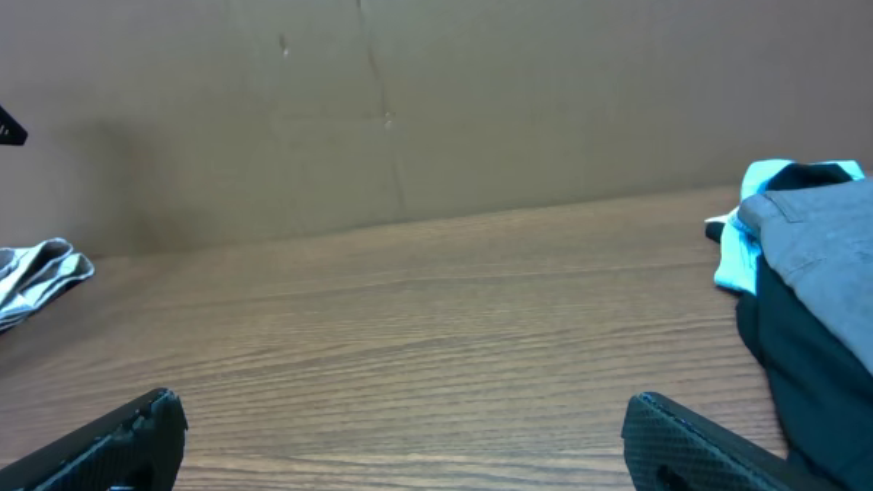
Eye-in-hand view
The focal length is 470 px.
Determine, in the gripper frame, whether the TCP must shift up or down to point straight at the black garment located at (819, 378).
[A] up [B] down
B
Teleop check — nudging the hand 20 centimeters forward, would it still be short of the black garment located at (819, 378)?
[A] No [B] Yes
A
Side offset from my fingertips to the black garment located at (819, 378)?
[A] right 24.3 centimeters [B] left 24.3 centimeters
A
